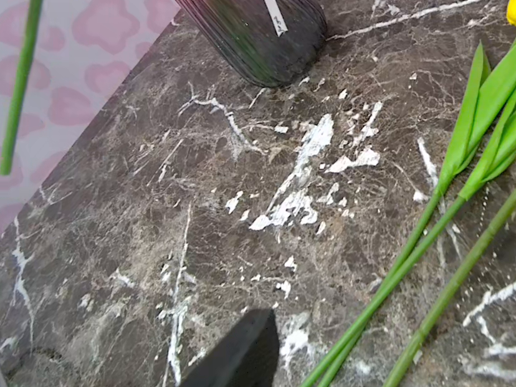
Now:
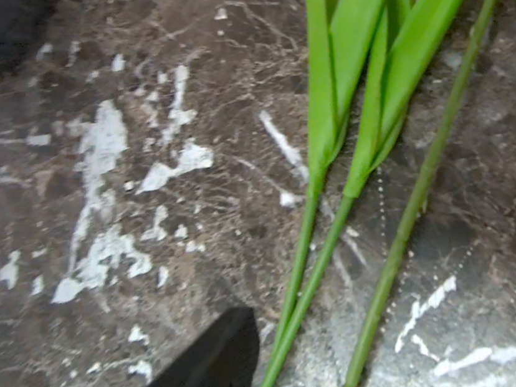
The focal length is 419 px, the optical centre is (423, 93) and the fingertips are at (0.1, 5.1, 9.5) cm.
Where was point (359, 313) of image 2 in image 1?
[443, 288]
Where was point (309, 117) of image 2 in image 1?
[449, 145]
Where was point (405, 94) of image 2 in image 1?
out of view
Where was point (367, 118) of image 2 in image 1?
[488, 151]
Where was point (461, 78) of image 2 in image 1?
out of view
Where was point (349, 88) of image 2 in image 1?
[481, 130]
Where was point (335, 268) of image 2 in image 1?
[436, 251]
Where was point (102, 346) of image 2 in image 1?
[266, 265]
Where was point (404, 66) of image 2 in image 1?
out of view
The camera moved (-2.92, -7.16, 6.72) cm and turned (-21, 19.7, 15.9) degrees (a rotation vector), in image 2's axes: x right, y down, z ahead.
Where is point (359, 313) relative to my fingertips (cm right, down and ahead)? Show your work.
Match in image 1: (443, 288)
Lens distortion: small
Corrected for the turn = (443, 288) rotated by (21, -19.7, -15.9) degrees = (330, 133)
Parallax in y = 133 - 313 = -180 px
Pixels from centre = 133 - 93 = 40 px
Depth = (focal length × move down - pixels from centre × move ahead) / parallax = (419 × (-7.16) - 40 × 6.72) / (-180) = (-3000.04 - 268.8) / (-180) = -3268.84 / (-180) = 18.2 cm
Right of the camera ≈ -2.8 cm
Down from the camera ≈ 8.9 cm
From the fingertips = (right, down, depth) - fingertips = (-2.8, 8.9, 18.2) - (0.1, 5.1, 9.5) = (-2.9, 3.8, 8.7) cm
Is that point where the fingertips would close? no
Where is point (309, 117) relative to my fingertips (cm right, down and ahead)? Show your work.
Match in image 1: (449, 145)
Lens distortion: small
Corrected for the turn = (449, 145) rotated by (21, -19.7, -15.9) degrees = (293, 0)
Parallax in y = 0 - 117 = -117 px
Pixels from centre = 0 - 93 = -93 px
Depth = (focal length × move down - pixels from centre × move ahead) / parallax = (419 × (-7.16) - (-93) × 6.72) / (-117) = (-3000.04 - (-624.96)) / (-117) = -2375.08 / (-117) = 20.3 cm
Right of the camera = (x - centre x) × depth / focal length = (309 - 423) × 20.3 / 419 = -5.5 cm
Down from the camera = (y - centre y) × depth / focal length = (117 - 93) × 20.3 / 419 = 1.2 cm
From the fingertips = (right, down, depth) - fingertips = (-5.5, 1.2, 20.3) - (0.1, 5.1, 9.5) = (-5.6, -3.9, 10.8) cm
Is that point where the fingertips would close? no
